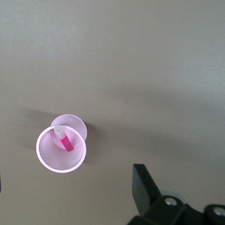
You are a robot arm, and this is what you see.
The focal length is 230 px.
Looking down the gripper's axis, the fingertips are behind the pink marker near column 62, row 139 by 242 millimeters.
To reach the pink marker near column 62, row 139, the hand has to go left.
